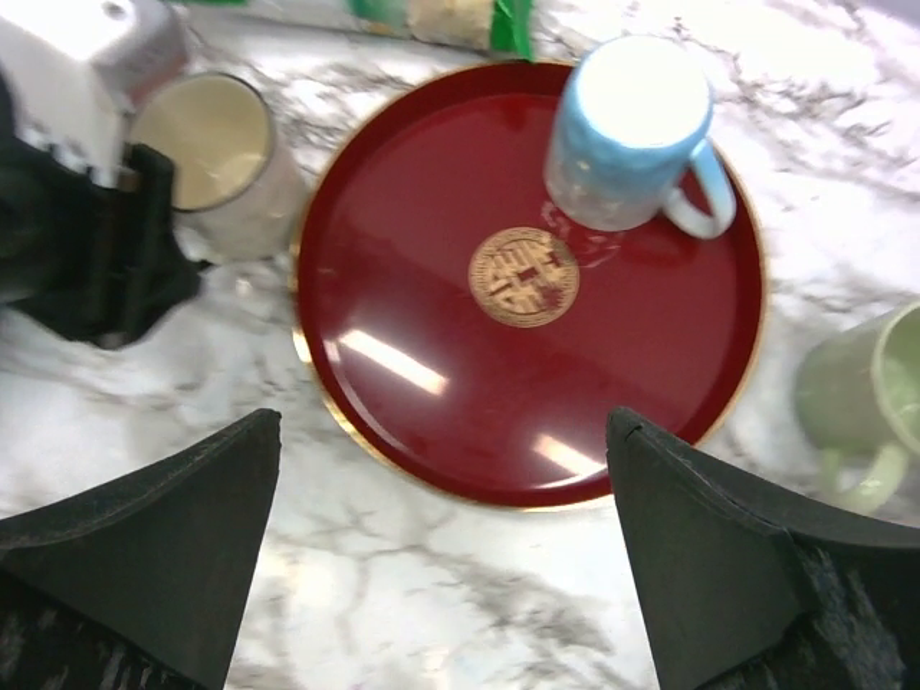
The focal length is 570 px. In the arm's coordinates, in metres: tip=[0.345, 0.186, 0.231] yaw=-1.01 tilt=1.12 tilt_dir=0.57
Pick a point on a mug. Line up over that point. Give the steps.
Mug: pixel (634, 115)
Where the gripper would land: (458, 463)
Error right in the image ~ 0.099 m
Error up in the image ~ 0.179 m
Image right, in the arm's axes = (cos(yaw), sin(yaw)) = (cos(-1.01), sin(-1.01)) = (0.532, -0.847)
Image up, in the arm's axes = (-sin(yaw), cos(yaw)) = (0.847, 0.532)
Move = error right * image right + error up * image up = 0.099 * (0.532, -0.847) + 0.179 * (0.847, 0.532) = (0.204, 0.011) m
New position = tip + move = (0.345, 0.186) + (0.204, 0.011) = (0.549, 0.197) m
Length of the move = sqrt(0.204**2 + 0.011**2) = 0.204 m
Already lined up (within 0.02 m)? 0.204 >= 0.02, so no
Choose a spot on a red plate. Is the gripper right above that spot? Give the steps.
Red plate: pixel (477, 351)
Where the gripper would land: (458, 463)
Error right in the image ~ 0.013 m
Error up in the image ~ 0.072 m
Image right, in the arm's axes = (cos(yaw), sin(yaw)) = (cos(-1.01), sin(-1.01)) = (0.532, -0.847)
Image up, in the arm's axes = (-sin(yaw), cos(yaw)) = (0.847, 0.532)
Move = error right * image right + error up * image up = 0.013 * (0.532, -0.847) + 0.072 * (0.847, 0.532) = (0.068, 0.027) m
New position = tip + move = (0.345, 0.186) + (0.068, 0.027) = (0.413, 0.213) m
Length of the move = sqrt(0.068**2 + 0.027**2) = 0.073 m
Lined up (within 0.02 m)? 0.073 >= 0.02, so no
